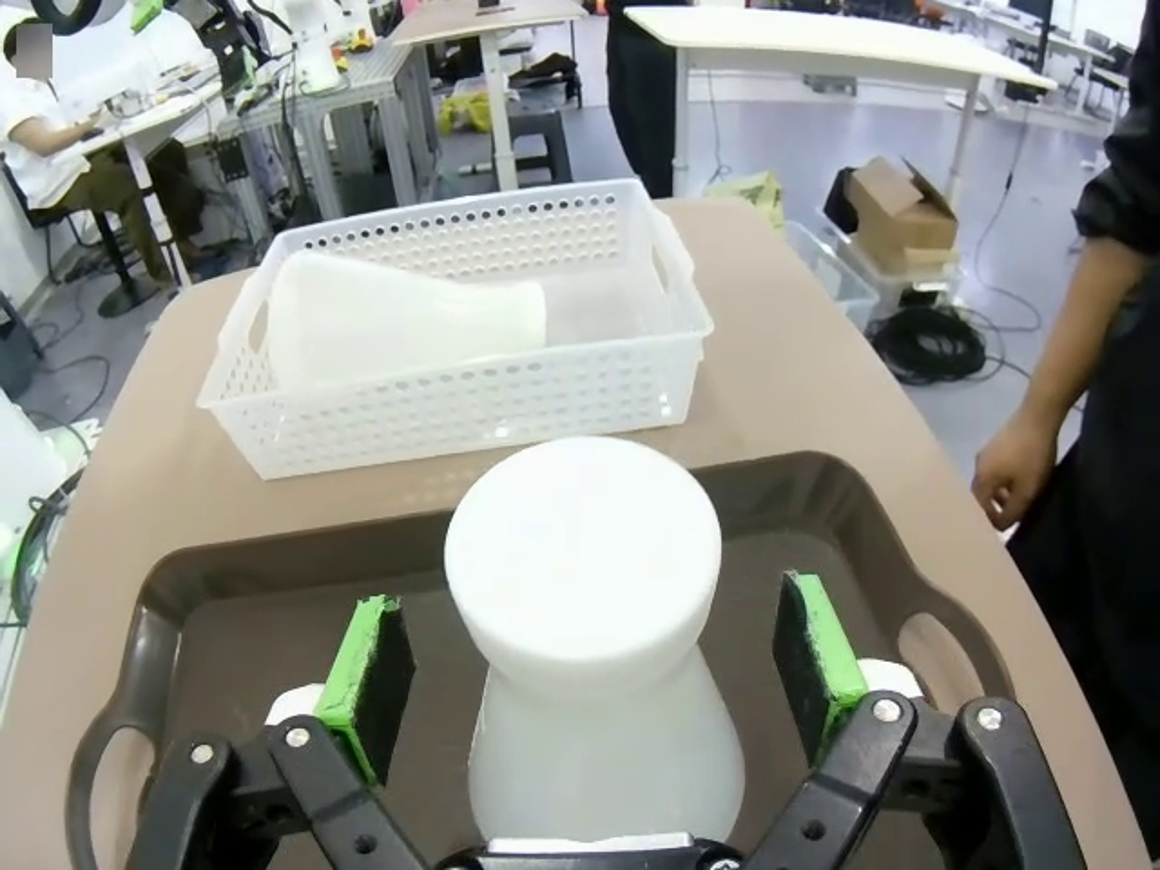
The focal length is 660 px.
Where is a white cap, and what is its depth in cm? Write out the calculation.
Pixel: (586, 542)
Edges: (446, 564), (718, 564)
Size in pixels = 718 - 446 = 272 px
Physical size ≈ 5.2 cm
Depth = focal length * physical size / size in pixels = 660 * 5.2 / 272 = 12.6 cm
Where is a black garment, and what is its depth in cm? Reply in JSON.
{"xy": [642, 64], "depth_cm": 174.6}
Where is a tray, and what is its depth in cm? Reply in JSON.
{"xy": [240, 624], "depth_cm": 30.7}
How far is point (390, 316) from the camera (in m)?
0.39
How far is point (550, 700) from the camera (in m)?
0.12
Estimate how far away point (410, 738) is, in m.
0.27
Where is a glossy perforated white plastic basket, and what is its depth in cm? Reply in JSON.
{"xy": [582, 243], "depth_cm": 49.6}
